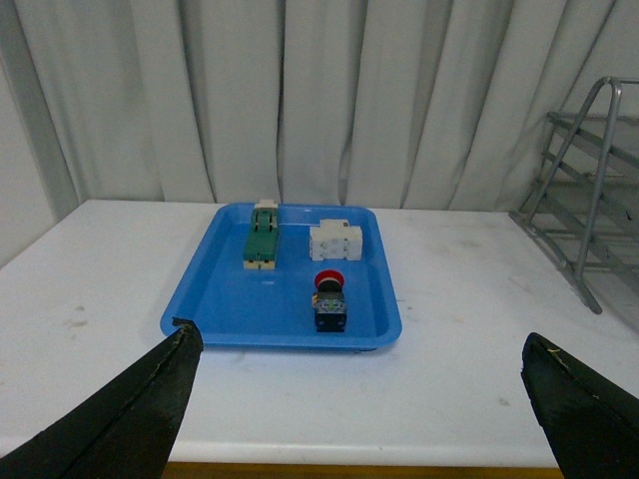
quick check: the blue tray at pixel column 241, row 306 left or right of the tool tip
Left.

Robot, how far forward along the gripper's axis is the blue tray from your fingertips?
30.9 cm.

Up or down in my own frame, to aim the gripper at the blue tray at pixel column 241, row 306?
Down.

